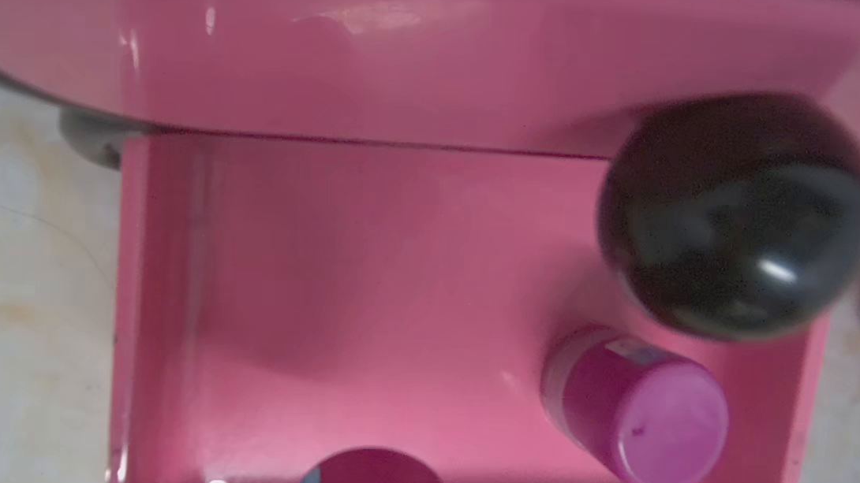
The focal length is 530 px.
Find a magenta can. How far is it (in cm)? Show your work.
Position in the image: (634, 403)
Edge pixels: (594, 456), (679, 355)
Size in pixels = √((679 − 594)² + (456 − 355)²) = 132 px
Actual size ≈ 3.1 cm
Distance from the camera = focal length × actual size ÷ size in pixels = 530 × 3.1 ÷ 132 = 12.4 cm
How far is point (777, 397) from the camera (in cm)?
13.9
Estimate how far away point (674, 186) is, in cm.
6.6
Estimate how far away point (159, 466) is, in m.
0.136
